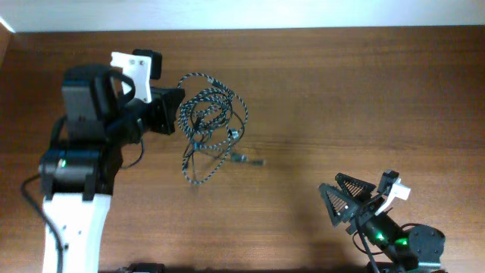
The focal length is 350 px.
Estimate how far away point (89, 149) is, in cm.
42.1
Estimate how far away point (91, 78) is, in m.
0.432
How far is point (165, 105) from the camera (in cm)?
53.1
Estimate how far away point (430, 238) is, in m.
0.561
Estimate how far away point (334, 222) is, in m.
0.641
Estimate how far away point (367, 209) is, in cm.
62.5
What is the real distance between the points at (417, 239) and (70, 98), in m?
0.555
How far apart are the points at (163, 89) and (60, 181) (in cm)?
21.7
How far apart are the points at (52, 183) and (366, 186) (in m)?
0.573
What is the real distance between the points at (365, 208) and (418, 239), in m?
0.098
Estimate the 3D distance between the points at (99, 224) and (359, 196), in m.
0.517
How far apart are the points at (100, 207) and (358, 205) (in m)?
0.425
